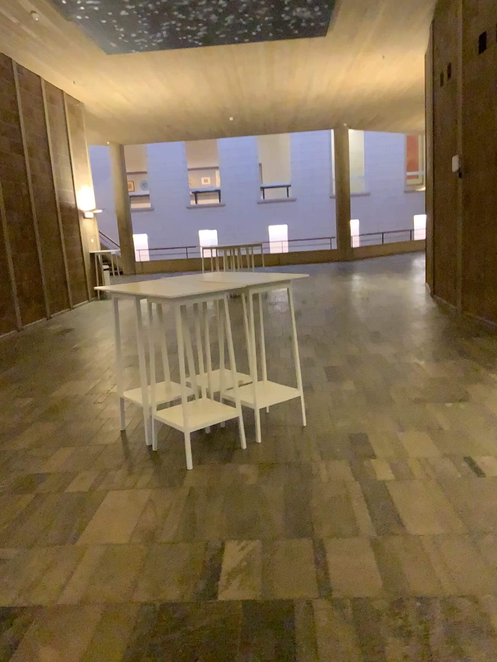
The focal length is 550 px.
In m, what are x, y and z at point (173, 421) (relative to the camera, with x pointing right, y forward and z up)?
(-0.47, 3.52, -0.63)

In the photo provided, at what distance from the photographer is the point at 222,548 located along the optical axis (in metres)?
2.68

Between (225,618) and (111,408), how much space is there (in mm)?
2946

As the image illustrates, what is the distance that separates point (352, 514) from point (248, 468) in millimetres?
852

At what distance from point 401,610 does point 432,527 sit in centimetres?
65

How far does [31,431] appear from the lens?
14.6 ft

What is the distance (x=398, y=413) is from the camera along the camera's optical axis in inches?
168

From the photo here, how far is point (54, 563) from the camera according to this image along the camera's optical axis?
8.69 ft

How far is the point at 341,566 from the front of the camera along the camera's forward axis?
8.13 ft

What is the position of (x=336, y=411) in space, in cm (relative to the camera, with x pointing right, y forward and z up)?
(72, 445, -71)

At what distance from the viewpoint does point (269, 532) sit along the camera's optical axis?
278 centimetres

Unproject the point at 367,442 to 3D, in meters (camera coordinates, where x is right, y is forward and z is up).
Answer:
(0.83, 3.81, -0.82)

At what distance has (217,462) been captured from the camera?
367 cm

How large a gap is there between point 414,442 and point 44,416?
3.10m

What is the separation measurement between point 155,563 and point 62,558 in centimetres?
48

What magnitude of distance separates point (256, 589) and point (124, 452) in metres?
1.84

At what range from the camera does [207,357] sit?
13.9 feet

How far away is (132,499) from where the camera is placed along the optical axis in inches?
127
